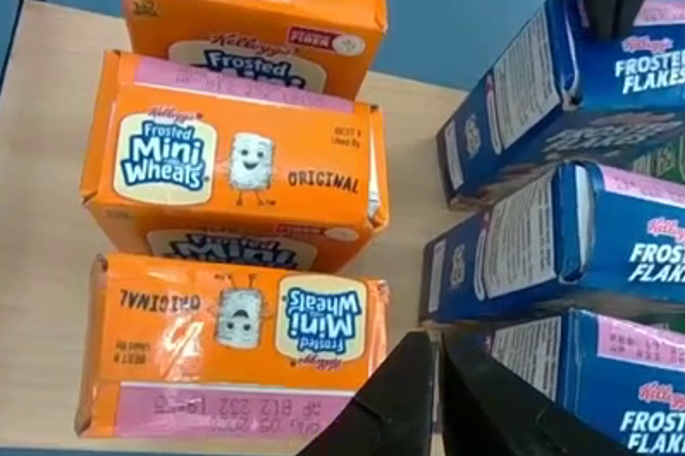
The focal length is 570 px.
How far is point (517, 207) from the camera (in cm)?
19.2
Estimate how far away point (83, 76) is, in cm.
25.5
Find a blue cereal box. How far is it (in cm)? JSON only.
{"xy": [580, 97], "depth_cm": 18.4}
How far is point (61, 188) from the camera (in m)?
0.242
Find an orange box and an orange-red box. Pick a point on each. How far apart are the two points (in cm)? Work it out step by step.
Orange box: pixel (279, 21), depth ≈ 15.8 cm
Orange-red box: pixel (236, 350), depth ≈ 13.2 cm
Difference in the image plane ≈ 8.9 cm
Depth difference = 15.8 - 13.2 = 2.6 cm
Total distance = √(difference in the image plane² + depth difference²) = √(8.9² + 2.6²) = 9.3 cm
